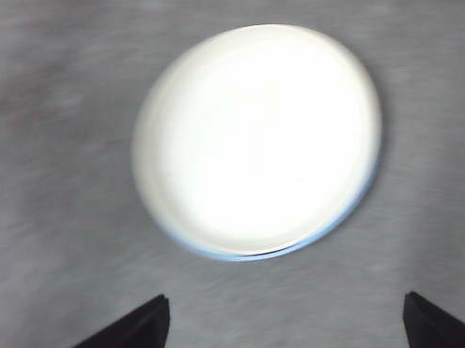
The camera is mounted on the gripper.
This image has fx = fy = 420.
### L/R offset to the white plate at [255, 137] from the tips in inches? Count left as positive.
1.1

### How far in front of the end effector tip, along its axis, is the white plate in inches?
10.9

